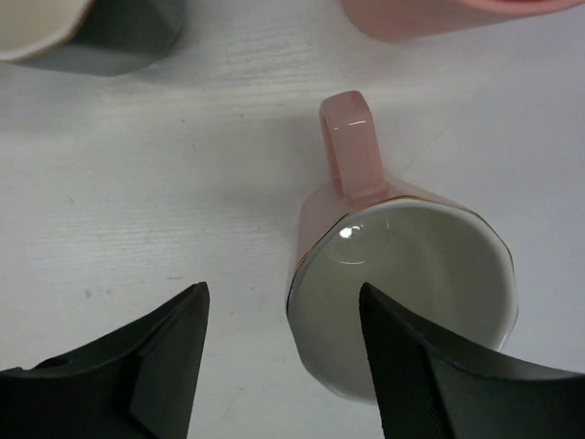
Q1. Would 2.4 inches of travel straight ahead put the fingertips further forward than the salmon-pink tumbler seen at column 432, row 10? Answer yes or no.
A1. yes

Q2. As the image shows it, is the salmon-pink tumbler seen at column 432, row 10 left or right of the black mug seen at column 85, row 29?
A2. right

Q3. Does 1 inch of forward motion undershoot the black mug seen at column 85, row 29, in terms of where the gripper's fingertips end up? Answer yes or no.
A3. yes

